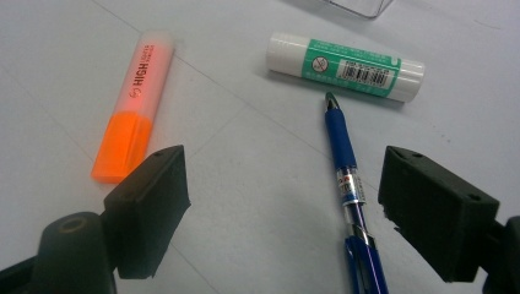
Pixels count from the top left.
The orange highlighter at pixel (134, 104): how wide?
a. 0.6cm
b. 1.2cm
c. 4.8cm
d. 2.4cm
d
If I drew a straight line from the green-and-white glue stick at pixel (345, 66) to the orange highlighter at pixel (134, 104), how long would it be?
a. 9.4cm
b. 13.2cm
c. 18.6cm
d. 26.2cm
b
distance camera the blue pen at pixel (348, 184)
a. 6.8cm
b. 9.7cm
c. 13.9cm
c
